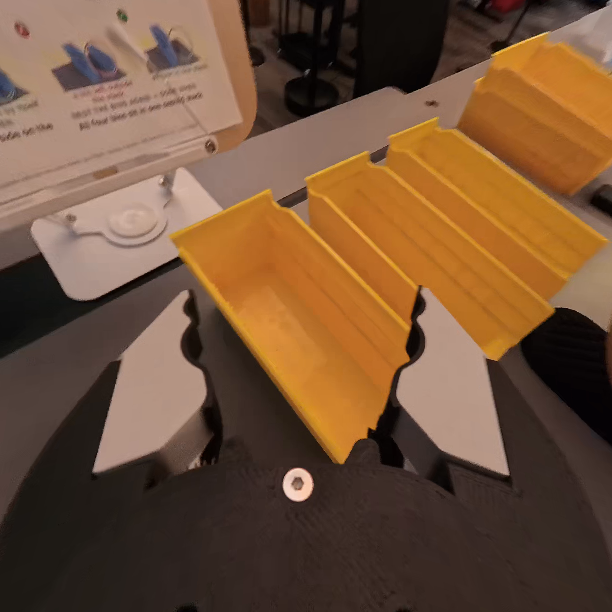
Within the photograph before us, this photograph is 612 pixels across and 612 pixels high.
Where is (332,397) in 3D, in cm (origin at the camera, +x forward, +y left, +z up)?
(27.8, -2.9, -9.9)

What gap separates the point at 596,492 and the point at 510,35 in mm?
3895

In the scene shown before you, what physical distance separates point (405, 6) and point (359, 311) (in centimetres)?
93.2

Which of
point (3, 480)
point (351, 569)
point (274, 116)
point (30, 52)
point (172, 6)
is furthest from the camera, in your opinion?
point (274, 116)

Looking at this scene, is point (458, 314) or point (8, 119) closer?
point (8, 119)

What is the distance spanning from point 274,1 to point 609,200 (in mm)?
3388

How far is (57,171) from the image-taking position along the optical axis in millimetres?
206

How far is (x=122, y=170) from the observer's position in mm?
231

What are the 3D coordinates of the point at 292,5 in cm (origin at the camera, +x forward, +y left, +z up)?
(237.9, 12.6, 278.6)

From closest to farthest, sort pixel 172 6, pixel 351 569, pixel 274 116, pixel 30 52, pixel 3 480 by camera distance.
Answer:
pixel 351 569 < pixel 30 52 < pixel 172 6 < pixel 3 480 < pixel 274 116

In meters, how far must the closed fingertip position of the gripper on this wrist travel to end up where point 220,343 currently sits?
0.198

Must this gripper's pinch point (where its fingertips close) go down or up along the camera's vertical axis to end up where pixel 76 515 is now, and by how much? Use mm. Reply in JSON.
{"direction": "down", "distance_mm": 55}

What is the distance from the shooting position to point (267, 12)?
2190mm

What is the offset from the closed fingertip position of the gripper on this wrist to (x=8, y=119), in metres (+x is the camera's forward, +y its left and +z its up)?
(0.027, 0.207, 0.116)

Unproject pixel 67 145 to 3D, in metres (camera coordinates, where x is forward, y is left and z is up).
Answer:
(0.202, 0.188, 0.127)

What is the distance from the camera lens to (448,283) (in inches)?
13.04

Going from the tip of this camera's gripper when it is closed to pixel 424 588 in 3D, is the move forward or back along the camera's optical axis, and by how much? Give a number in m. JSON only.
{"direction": "back", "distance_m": 0.114}

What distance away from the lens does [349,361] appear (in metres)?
0.298

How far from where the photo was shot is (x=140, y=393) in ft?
0.240

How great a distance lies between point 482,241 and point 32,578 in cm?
41.3

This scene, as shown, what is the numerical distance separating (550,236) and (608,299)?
0.593 feet

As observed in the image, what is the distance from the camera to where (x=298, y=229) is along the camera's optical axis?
9.75 inches

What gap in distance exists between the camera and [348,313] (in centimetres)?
26.0

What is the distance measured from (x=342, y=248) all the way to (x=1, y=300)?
412 millimetres

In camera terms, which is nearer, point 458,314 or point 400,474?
point 400,474

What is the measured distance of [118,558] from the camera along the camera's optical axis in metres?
0.042

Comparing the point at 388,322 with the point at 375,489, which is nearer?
the point at 375,489
